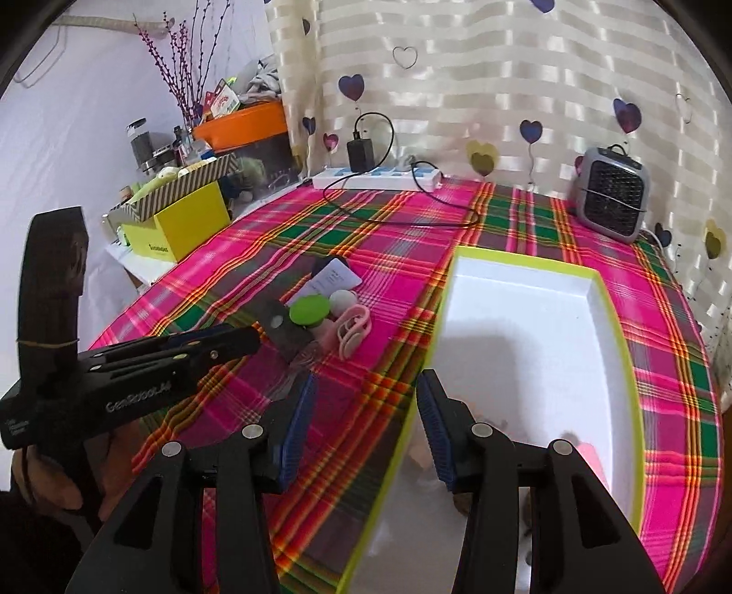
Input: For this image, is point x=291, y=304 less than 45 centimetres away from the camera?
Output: Yes
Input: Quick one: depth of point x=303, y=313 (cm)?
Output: Approximately 21.7 centimetres
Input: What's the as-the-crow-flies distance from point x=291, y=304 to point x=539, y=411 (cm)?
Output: Approximately 21.2 centimetres
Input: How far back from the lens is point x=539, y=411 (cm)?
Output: Approximately 15.4 centimetres
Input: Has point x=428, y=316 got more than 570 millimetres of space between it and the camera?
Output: No
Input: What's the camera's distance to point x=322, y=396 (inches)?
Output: Approximately 7.6 inches
